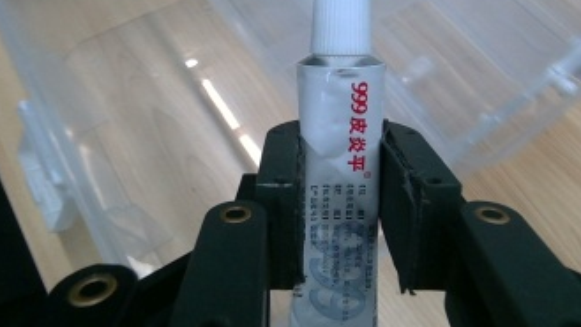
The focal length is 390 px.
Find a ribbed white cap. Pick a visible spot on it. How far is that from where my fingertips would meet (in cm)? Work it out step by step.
Where the fingertips would meet: pixel (337, 151), depth ≈ 11.2 cm
Ribbed white cap: pixel (341, 30), depth ≈ 8.9 cm
Ahead = object depth − fingertip depth = 8.9 − 11.2 = -2.3 cm
Right of the fingertips ≈ -0.1 cm
Down from the fingertips ≈ -2.9 cm
Straight-line distance = √(ahead² + right² + down²) = √((-2.3)² + (-0.1)² + (-2.9)²) = 3.7 cm
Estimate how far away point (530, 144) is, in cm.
35.1
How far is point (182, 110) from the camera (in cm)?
33.9
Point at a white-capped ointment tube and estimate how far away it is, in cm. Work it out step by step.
Position in the image: (334, 301)
Edge pixels: (306, 162), (378, 164)
Size in pixels = √((378 − 306)² + (164 − 162)²) = 72 px
Real size ≈ 1.7 cm
Depth = focal length × real size ÷ size in pixels = 390 × 1.7 ÷ 72 = 9.2 cm
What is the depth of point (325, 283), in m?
0.092
